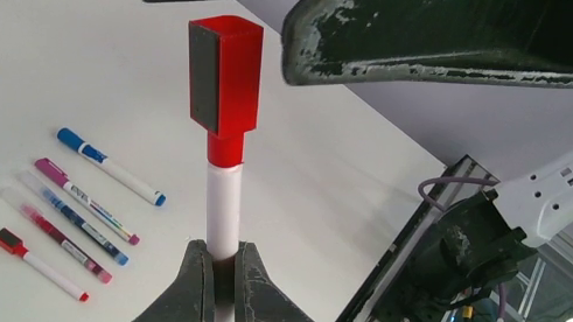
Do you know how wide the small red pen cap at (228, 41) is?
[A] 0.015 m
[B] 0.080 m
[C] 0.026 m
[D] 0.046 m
A
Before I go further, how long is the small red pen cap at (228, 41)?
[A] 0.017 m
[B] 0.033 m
B
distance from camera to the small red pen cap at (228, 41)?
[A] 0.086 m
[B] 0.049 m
A
